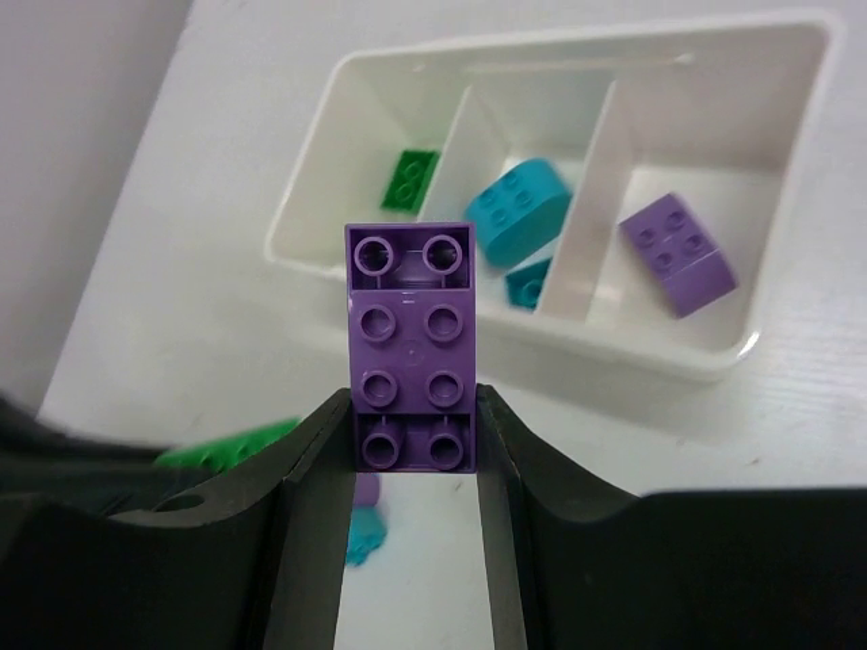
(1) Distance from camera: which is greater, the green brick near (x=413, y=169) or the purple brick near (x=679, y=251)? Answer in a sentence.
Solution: The green brick is farther.
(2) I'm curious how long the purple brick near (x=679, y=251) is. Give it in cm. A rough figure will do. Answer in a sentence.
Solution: It's 6 cm long.
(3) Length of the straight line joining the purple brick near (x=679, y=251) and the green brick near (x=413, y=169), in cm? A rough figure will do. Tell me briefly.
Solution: roughly 19 cm
